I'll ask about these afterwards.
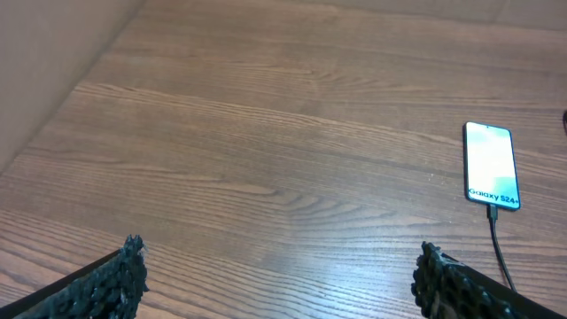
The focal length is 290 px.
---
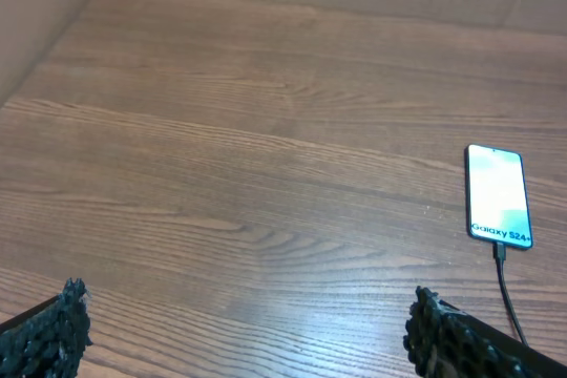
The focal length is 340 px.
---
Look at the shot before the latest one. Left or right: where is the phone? right
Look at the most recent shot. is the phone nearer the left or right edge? right
